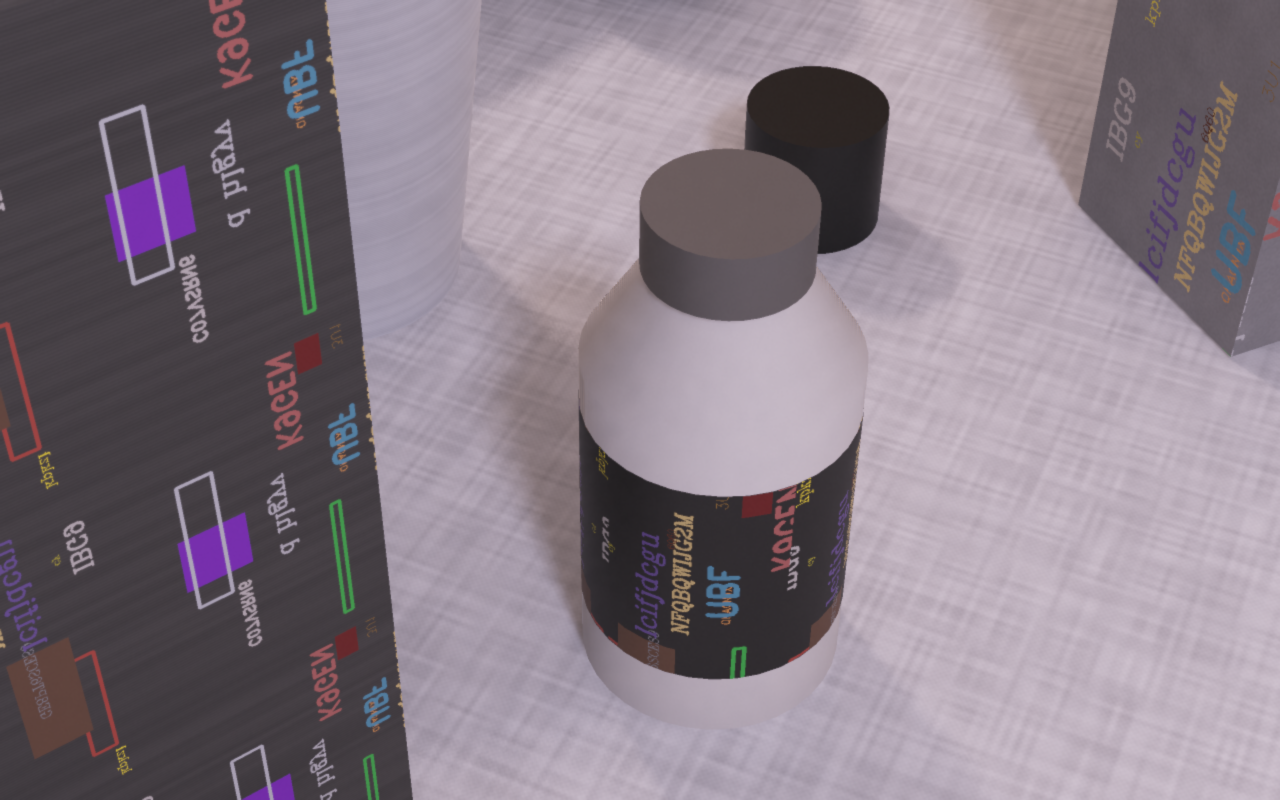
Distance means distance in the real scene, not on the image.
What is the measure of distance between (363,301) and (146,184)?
0.209 m

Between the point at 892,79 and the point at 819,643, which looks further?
the point at 892,79

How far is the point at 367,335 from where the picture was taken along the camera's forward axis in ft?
1.554

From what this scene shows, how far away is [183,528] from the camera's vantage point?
0.294m

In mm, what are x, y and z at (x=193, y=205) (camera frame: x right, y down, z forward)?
(-57, -25, 262)

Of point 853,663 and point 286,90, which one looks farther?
point 853,663

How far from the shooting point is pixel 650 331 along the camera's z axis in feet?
1.127

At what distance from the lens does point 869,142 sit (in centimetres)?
48.2

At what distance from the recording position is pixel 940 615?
16.33 inches

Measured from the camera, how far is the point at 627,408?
347mm

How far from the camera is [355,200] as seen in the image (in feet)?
1.449

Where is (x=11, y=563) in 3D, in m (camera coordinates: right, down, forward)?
(-0.085, 0.022, 0.278)

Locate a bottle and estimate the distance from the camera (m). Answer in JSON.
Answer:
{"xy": [718, 449], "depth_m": 0.343}

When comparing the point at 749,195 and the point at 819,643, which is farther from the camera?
the point at 819,643

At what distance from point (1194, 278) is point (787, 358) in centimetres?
17.1

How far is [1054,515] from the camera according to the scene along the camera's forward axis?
1.429ft

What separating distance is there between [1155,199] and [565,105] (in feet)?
0.515
